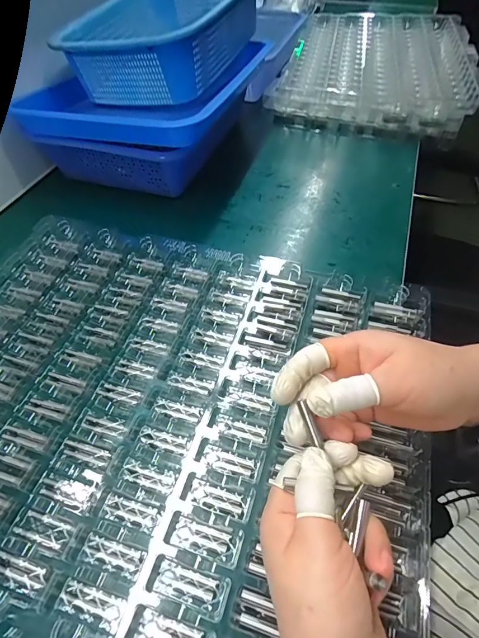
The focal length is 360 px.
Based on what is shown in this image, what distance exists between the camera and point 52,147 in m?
0.541

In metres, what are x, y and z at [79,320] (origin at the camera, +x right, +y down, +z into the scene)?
(-0.178, 0.003, 0.396)

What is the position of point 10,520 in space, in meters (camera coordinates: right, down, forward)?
(-0.178, 0.158, 0.266)

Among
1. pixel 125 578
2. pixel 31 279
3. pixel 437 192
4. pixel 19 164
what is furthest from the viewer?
pixel 437 192

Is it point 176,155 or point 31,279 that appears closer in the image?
point 31,279

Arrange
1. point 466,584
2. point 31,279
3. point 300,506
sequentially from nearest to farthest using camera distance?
point 300,506, point 466,584, point 31,279

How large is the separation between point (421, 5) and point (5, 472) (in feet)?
5.904

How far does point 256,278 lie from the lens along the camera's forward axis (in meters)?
0.432

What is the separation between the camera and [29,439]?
1.013 feet

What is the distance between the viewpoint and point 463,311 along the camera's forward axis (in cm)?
57.1

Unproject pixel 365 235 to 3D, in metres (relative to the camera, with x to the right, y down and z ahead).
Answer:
(0.174, -0.113, 0.500)

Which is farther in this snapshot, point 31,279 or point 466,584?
point 31,279

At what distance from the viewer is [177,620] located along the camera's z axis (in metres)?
0.225

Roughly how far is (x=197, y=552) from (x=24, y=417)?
0.199 metres

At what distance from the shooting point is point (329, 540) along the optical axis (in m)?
0.175

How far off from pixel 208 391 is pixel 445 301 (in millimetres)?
445

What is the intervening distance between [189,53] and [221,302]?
1.102ft

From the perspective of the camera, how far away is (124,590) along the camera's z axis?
0.234 meters

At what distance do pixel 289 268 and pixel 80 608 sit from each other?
0.360m

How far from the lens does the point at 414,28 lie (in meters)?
0.867

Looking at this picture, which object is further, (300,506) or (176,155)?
(176,155)

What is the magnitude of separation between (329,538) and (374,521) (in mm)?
41

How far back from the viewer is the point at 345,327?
0.380m
